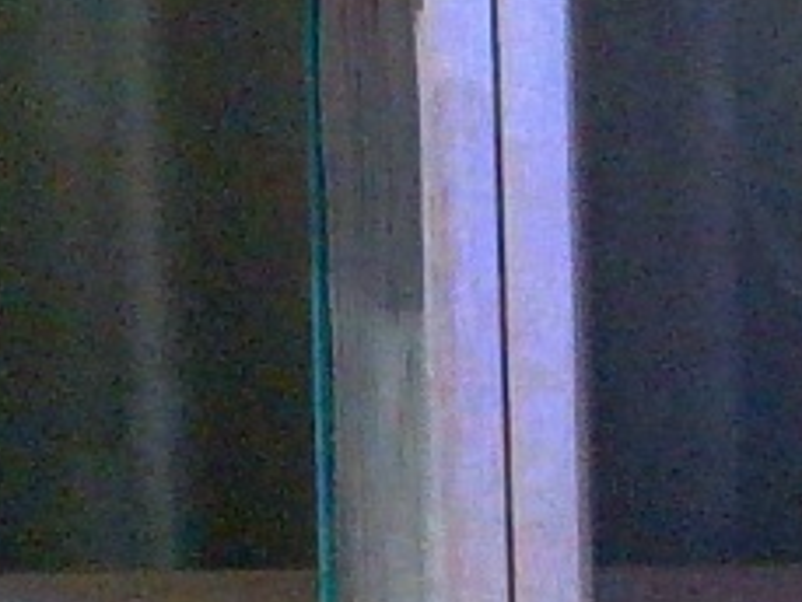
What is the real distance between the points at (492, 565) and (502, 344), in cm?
6.2
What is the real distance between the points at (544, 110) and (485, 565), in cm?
12.5
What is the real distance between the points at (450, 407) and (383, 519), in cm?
10.6
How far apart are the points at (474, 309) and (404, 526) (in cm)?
12.9
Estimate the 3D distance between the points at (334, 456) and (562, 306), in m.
0.13
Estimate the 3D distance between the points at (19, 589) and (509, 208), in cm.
45.2
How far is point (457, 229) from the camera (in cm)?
36.7
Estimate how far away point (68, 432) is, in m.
0.75
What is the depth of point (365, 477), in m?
0.47
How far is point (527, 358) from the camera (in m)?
0.37
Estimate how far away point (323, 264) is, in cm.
46.0
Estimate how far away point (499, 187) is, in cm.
36.6
